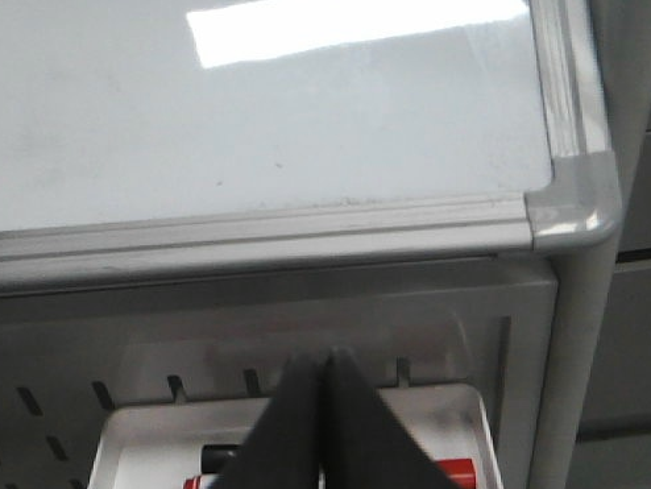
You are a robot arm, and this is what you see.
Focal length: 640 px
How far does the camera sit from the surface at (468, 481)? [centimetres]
32.3 centimetres.
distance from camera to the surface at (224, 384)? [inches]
About 13.9 inches.
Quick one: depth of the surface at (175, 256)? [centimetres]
Approximately 23.6 centimetres.
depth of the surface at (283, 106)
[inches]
Maybe 9.7 inches.
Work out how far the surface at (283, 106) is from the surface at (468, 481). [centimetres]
That's roughly 20.5 centimetres.
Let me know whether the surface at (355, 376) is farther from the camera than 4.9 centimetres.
Yes
